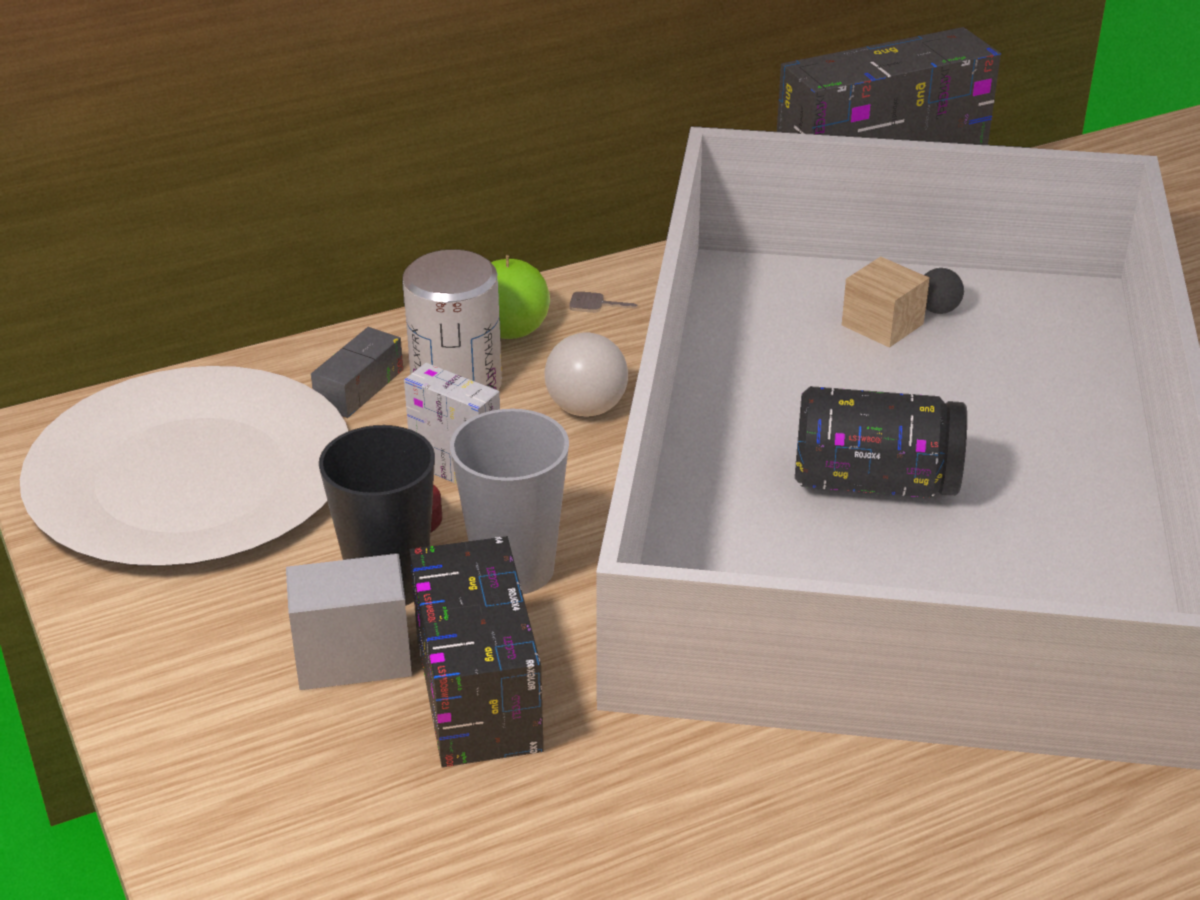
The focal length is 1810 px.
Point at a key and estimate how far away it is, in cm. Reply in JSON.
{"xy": [593, 302], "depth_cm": 158.2}
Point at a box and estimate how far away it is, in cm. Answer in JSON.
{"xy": [359, 370], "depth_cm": 144.6}
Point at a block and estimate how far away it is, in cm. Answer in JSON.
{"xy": [348, 621], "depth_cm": 117.7}
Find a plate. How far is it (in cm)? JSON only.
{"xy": [181, 465], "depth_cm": 139.6}
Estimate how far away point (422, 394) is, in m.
1.350
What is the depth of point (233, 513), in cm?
135.0
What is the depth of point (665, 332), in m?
1.360
